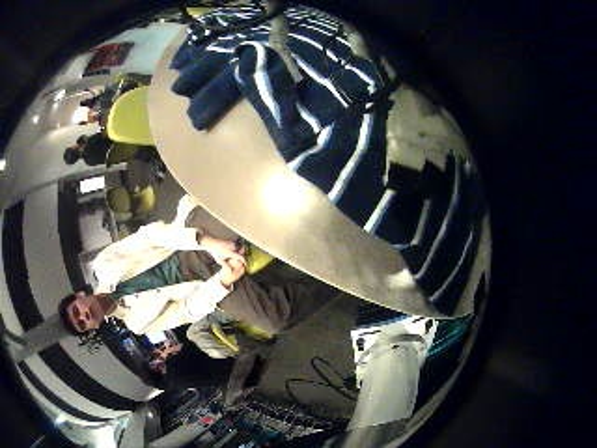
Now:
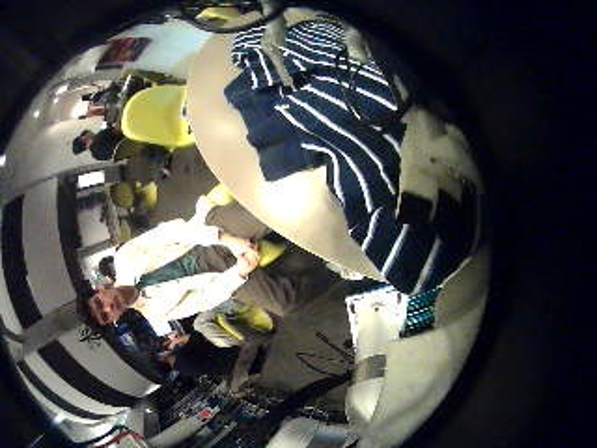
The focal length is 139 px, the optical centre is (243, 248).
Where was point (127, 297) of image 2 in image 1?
[105, 306]
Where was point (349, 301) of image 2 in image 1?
[356, 335]
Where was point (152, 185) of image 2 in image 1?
[148, 189]
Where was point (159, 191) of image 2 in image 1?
[156, 195]
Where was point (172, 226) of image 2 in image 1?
[153, 229]
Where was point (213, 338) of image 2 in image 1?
[207, 349]
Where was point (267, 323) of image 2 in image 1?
[266, 333]
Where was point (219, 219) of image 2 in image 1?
[200, 220]
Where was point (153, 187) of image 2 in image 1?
[150, 191]
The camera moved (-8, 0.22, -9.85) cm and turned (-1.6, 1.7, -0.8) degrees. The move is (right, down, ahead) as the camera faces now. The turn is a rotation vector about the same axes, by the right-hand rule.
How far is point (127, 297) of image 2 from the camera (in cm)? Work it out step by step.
In image 1: (105, 306)
Lens distortion: too large to triangulate
Estimated depth: about 48.8 cm
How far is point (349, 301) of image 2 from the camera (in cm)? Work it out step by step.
In image 1: (356, 335)
Lens distortion: too large to triangulate
Estimated depth: about 23.9 cm
